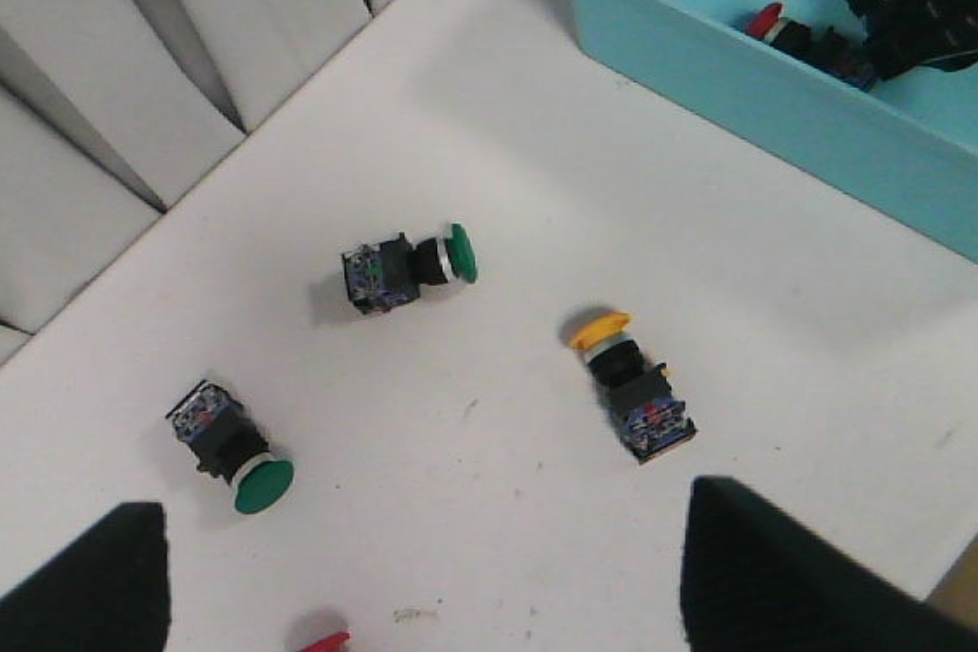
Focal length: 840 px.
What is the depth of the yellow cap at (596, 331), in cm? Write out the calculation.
Actual size: about 3.6 cm
Edges: (571, 347), (627, 313)
Size in pixels = sqrt((627 - 571)^2 + (347 - 313)^2) = 66 px
Distance from the camera = focal length * actual size / size in pixels = 840 * 3.6 / 66 = 45.8 cm
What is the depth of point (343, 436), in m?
0.50
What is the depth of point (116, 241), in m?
0.56
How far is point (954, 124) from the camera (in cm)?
49.3
